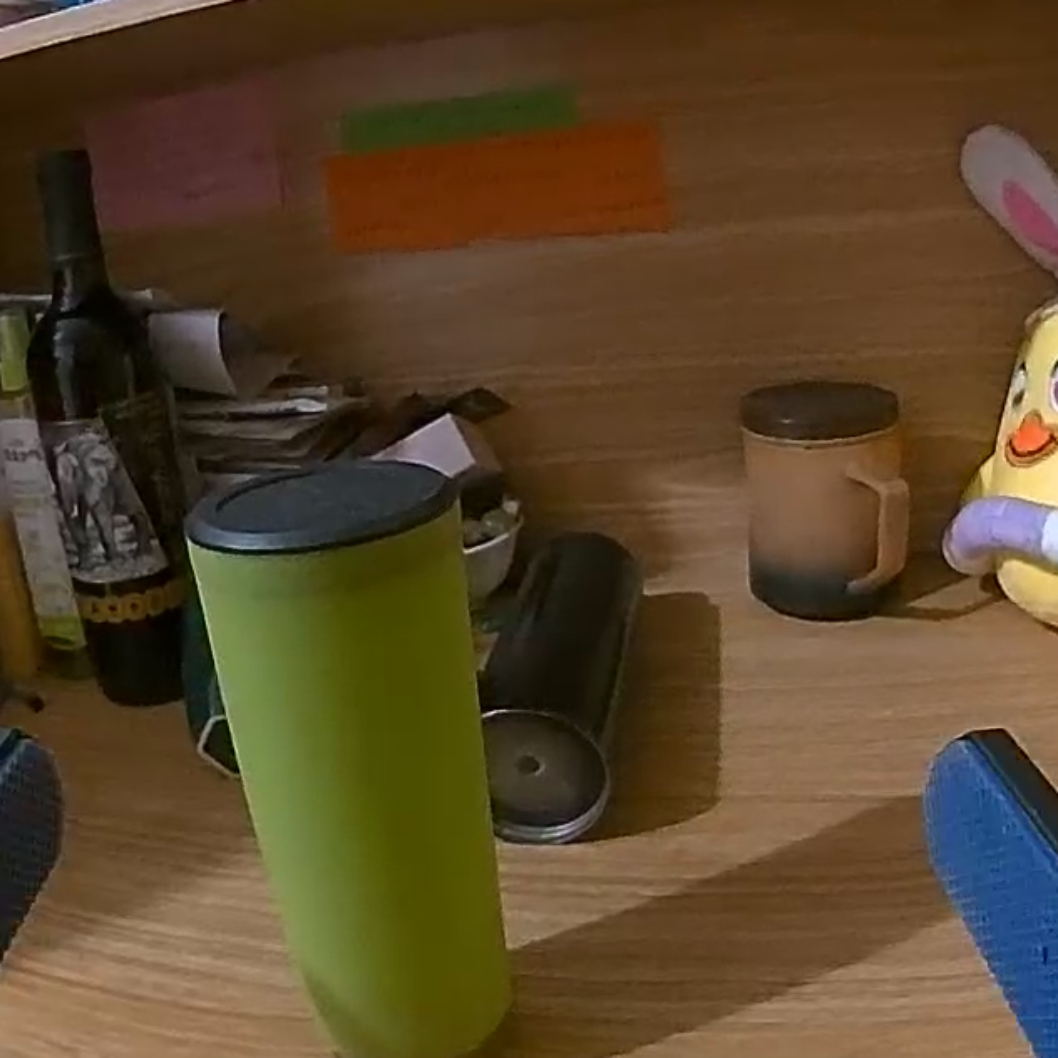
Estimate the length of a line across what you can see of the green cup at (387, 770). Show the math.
Actual span ≈ 5.9 cm
Endpoints: (245, 788), (483, 759)
Apparent span = √((483 - 245)² + (788 - 759)²) = 240 px
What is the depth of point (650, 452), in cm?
62.8
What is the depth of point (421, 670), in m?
0.23
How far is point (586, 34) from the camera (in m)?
0.57
